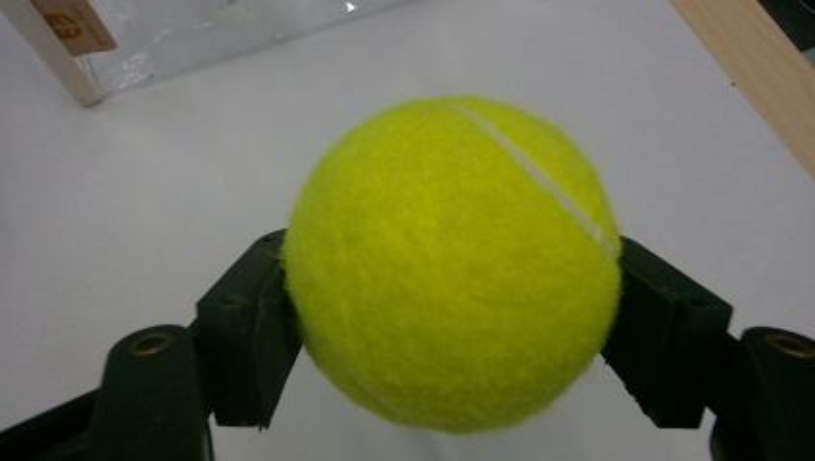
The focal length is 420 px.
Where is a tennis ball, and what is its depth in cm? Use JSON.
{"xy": [450, 244], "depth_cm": 6.2}
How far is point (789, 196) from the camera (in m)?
0.239
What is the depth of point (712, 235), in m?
0.225
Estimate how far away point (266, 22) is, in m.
0.230
